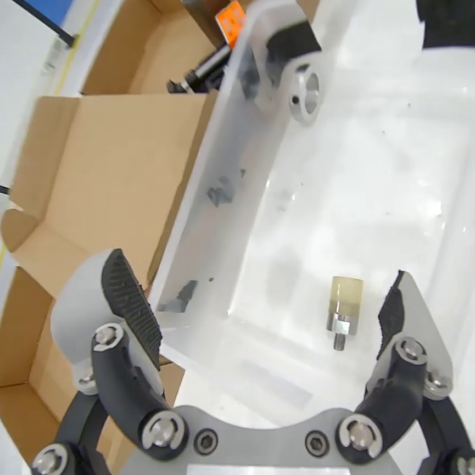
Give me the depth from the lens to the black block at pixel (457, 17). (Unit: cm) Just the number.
16.1

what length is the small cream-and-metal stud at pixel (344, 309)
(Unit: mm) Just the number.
61

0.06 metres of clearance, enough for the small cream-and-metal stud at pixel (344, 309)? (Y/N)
Y.

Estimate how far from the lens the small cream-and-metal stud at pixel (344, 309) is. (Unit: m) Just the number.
0.213

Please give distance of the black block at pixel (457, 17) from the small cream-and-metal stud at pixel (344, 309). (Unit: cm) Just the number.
22.2

